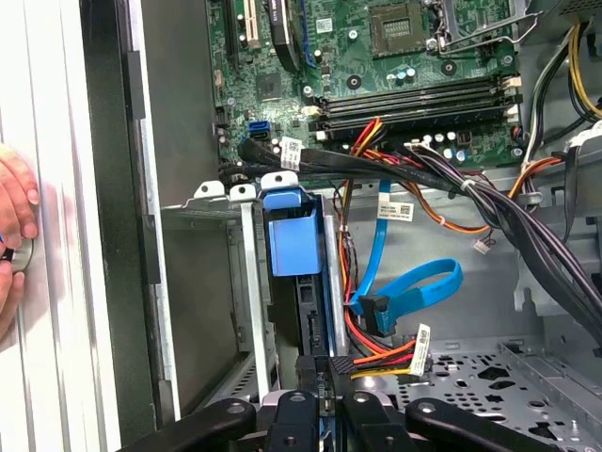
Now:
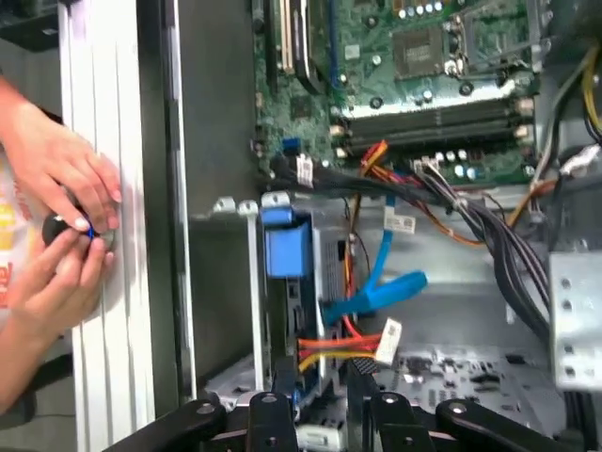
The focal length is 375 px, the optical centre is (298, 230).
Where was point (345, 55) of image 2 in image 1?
[317, 29]
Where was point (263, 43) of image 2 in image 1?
[221, 12]
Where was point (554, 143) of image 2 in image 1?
[539, 124]
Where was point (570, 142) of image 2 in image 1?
[551, 123]
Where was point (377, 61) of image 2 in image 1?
[353, 36]
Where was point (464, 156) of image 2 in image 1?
[453, 138]
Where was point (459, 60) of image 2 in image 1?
[440, 37]
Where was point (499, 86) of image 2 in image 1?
[482, 64]
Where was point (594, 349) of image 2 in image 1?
out of view
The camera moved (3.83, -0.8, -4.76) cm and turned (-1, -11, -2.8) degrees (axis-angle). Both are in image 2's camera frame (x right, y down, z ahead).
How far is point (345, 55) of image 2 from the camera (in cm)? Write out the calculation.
Same point in image 1: (317, 29)
Lens distortion: small
With the camera's turn undone = (317, 29) rotated by (1, 11, 2.8) degrees = (402, 17)
Shift in x = 402 − 345 = 57 px
Pixels from centre = 402 − 298 = 104 px
Depth = (focal length × move right − pixels from centre × move ahead) / shift = (375 × 3.83 − 104 × (-4.76)) / 57 = (1436.25 − (-495.04)) / 57 = 1931.29 / 57 = 33.9 cm
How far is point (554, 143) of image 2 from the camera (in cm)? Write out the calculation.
Same point in image 1: (539, 124)
Lens distortion: small
With the camera's turn undone = (539, 124) rotated by (1, 11, 2.8) degrees = (665, 115)
Shift in x = 665 − 554 = 111 px
Pixels from centre = 665 − 298 = 367 px
Depth = (focal length × move right − pixels from centre × move ahead) / shift = (375 × 3.83 − 367 × (-4.76)) / 111 = (1436.25 − (-1746.92)) / 111 = 3183.17 / 111 = 28.7 cm
